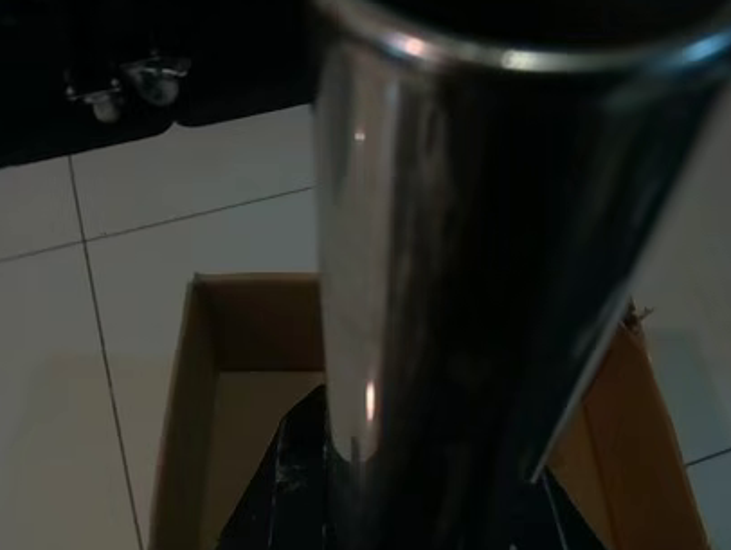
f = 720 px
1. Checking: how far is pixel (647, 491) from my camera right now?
60.9 centimetres
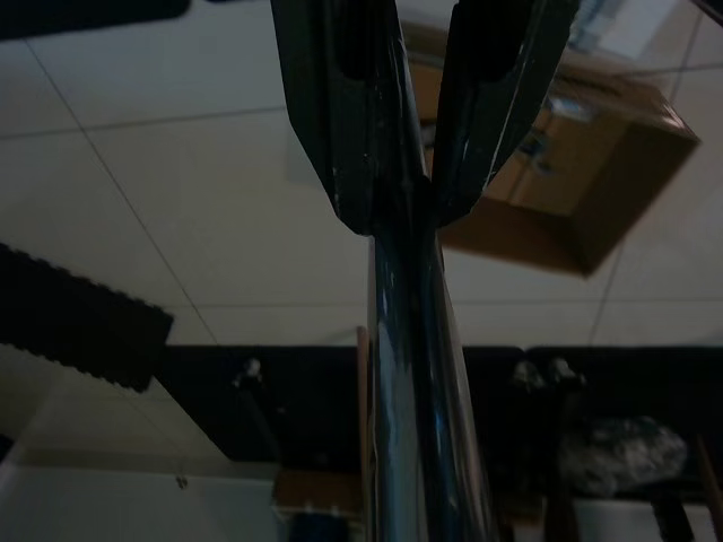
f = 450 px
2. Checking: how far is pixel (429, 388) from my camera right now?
7.4 centimetres
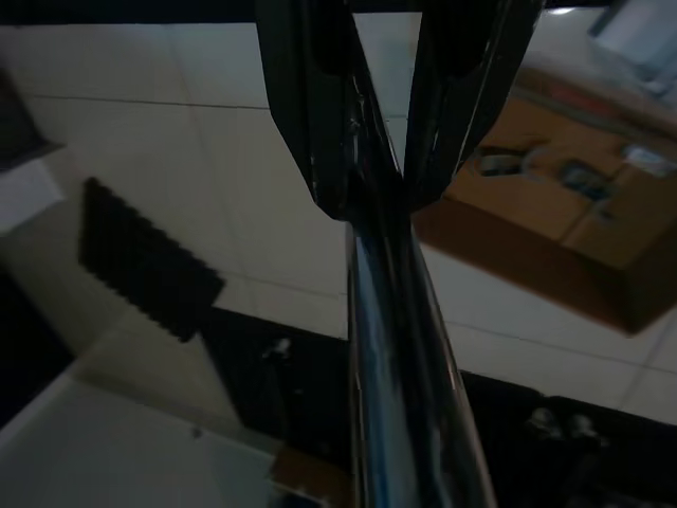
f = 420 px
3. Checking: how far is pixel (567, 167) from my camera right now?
65.8 centimetres
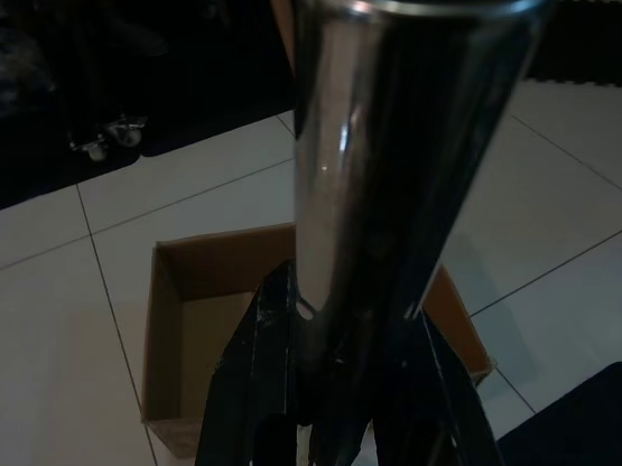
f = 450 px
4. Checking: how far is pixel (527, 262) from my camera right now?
81.9 centimetres
